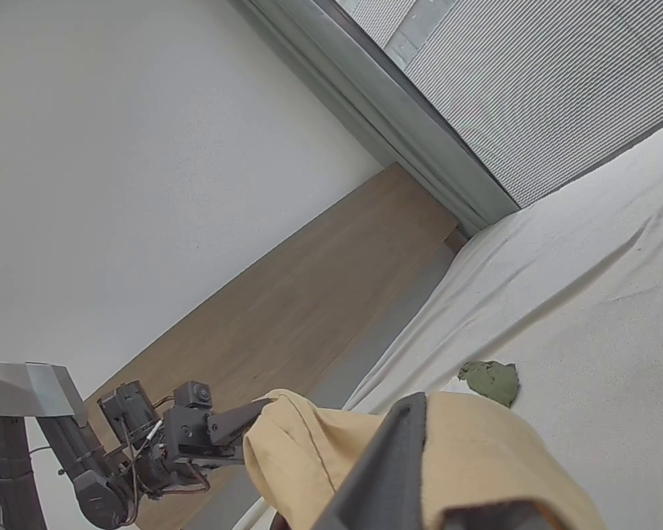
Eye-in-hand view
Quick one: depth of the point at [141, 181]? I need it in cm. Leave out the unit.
112.9
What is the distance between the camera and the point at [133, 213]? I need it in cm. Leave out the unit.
109.0
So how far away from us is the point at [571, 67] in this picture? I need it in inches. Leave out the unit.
32.5
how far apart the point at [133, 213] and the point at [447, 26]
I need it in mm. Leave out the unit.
1266
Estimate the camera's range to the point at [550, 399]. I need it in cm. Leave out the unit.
38.3
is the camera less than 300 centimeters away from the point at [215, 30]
Yes
